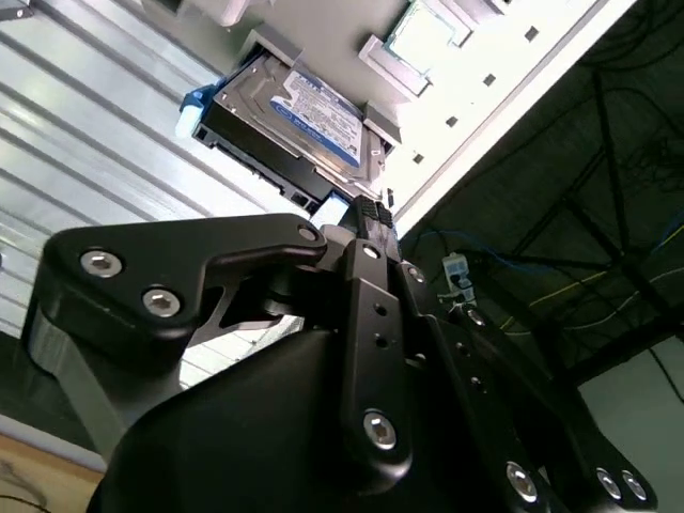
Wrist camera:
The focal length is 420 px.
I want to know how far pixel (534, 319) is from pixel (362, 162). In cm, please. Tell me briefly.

Pixel (534, 319) and pixel (362, 162) sit about 143.0 cm from each other.

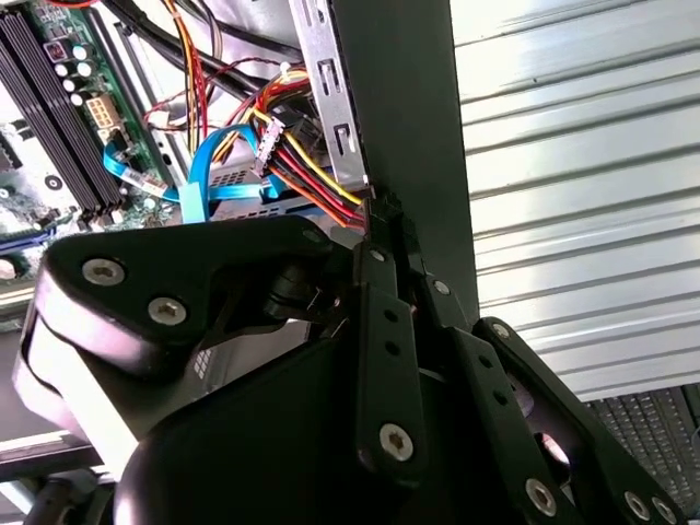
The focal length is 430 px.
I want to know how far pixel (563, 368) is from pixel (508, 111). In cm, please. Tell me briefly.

Pixel (563, 368) and pixel (508, 111) sit about 29.9 cm from each other.

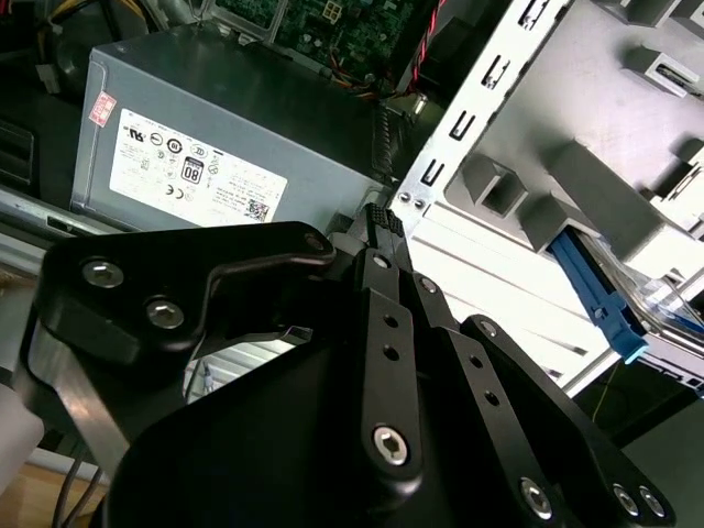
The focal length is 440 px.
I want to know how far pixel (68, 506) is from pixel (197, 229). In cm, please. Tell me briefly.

Pixel (68, 506) and pixel (197, 229) sit about 112.3 cm from each other.

